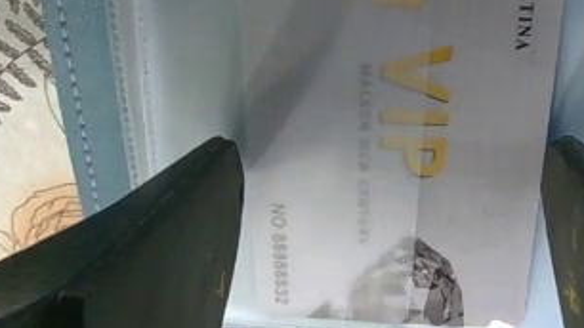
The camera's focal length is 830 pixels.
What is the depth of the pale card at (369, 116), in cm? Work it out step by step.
Real size ≈ 5.4 cm
Opposite edges: (244, 110), (547, 125)
Apparent size = √((547 − 244)² + (125 − 110)²) = 303 px
Distance = focal length × real size ÷ apparent size = 830 × 5.4 ÷ 303 = 14.8 cm
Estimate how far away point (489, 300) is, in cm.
16.3
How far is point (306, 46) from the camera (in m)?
0.143
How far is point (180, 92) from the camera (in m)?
0.150
